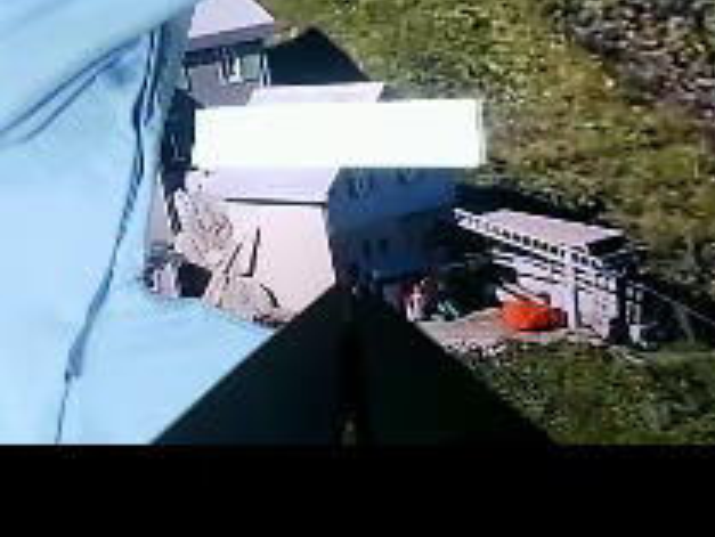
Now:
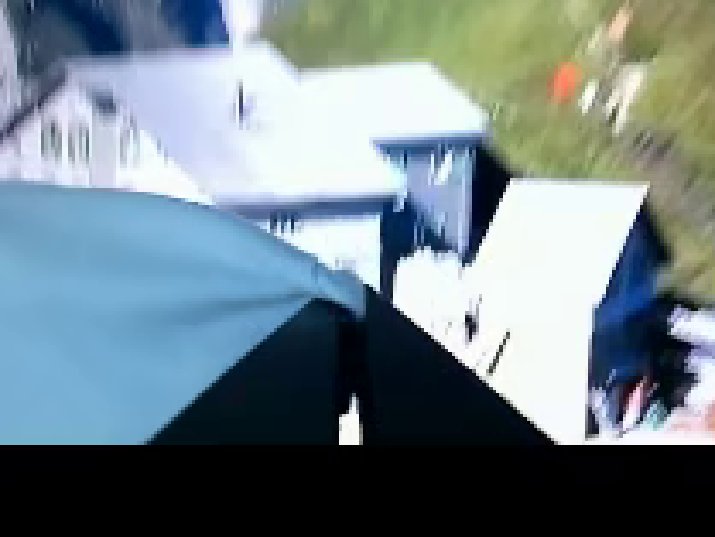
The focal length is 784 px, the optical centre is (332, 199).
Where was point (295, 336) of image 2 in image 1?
on the gripper
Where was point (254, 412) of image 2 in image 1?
on the gripper
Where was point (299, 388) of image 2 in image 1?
on the gripper
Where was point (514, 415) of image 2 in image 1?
on the gripper
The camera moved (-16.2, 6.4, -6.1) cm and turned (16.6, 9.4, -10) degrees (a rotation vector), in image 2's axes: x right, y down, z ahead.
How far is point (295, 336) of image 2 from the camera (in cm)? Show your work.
Same point in image 1: it moves with the camera, so can't triangulate
Depth by eye ≈ 13.2 cm
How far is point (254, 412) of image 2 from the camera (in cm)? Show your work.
Same point in image 1: it moves with the camera, so can't triangulate
Depth by eye ≈ 10.4 cm
